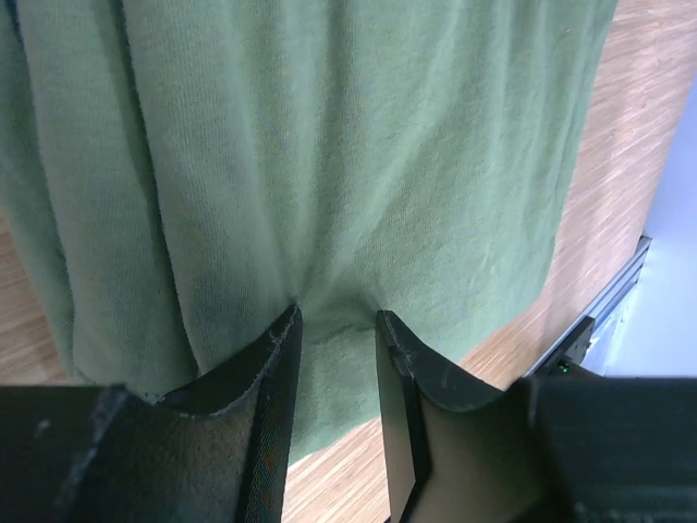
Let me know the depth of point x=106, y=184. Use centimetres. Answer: roughly 9.3 centimetres
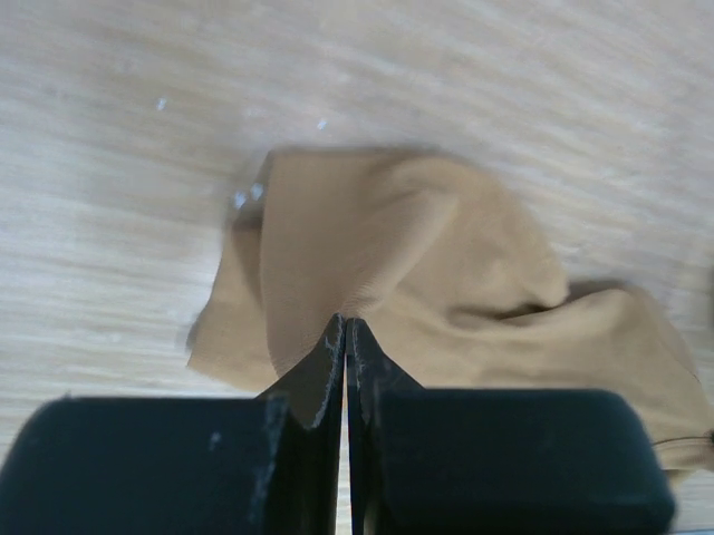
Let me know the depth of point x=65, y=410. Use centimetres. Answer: roughly 3.3 centimetres
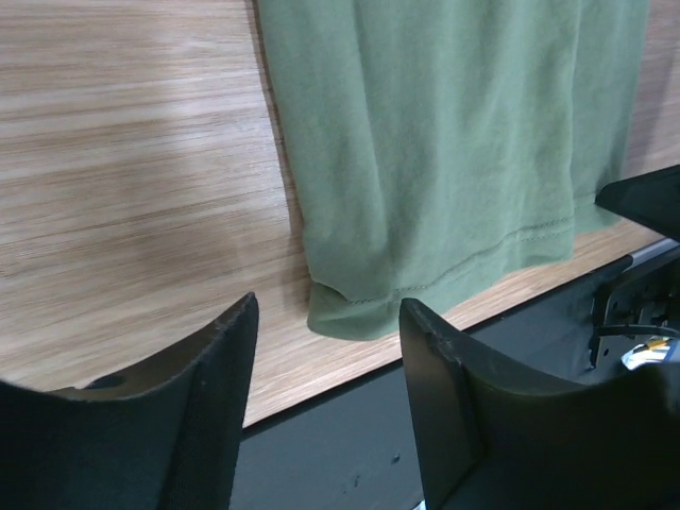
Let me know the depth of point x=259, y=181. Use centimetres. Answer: roughly 14.9 centimetres
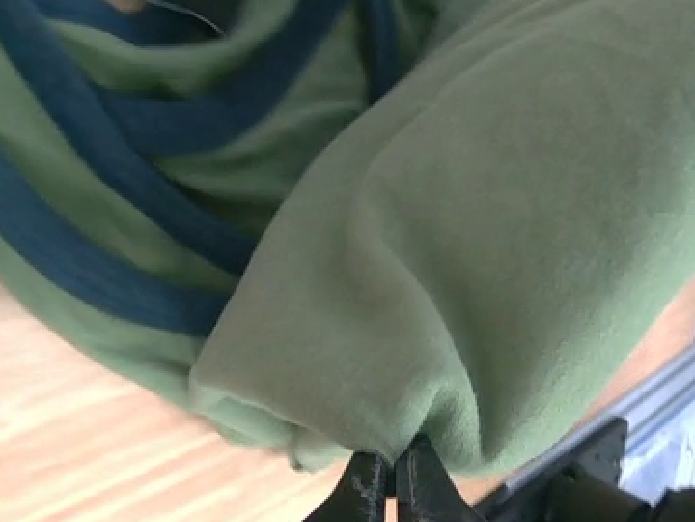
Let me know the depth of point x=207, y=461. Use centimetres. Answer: roughly 30.1 centimetres
